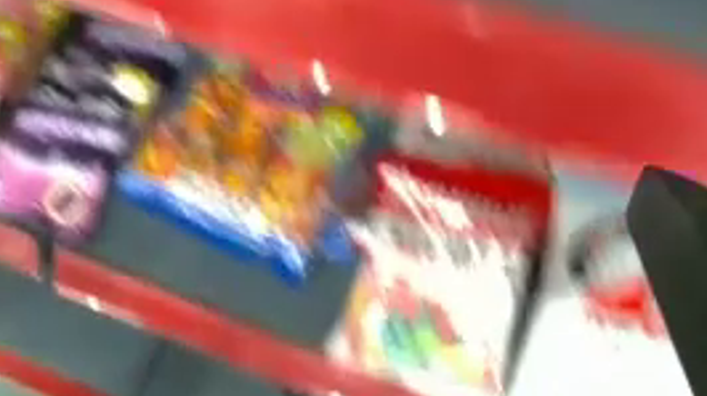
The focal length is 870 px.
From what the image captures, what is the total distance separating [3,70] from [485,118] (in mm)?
546

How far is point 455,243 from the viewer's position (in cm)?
62.7

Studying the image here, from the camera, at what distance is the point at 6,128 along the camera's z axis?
0.694 m

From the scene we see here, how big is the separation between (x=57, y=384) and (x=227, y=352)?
0.452 metres

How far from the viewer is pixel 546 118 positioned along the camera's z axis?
0.863ft

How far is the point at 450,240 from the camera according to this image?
0.628m

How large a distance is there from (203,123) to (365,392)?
235mm

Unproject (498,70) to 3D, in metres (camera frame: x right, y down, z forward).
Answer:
(0.040, -0.036, 0.259)

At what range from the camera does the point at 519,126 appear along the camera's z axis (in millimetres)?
268

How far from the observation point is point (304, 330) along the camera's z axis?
635 mm

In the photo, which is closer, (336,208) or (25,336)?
(336,208)

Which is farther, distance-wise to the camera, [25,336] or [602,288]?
[25,336]

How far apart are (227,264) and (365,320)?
0.111 meters

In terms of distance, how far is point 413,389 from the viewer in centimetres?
61.9

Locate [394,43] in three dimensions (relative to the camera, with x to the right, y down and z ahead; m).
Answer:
(0.011, -0.045, 0.264)

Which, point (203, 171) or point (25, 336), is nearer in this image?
point (203, 171)

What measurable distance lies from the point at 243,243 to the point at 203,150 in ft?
0.262

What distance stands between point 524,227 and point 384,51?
380mm

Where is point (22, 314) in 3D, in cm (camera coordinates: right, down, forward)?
(-40.8, 14.5, 103.6)

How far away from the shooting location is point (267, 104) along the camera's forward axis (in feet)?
2.220

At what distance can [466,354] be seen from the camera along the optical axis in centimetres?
61.8
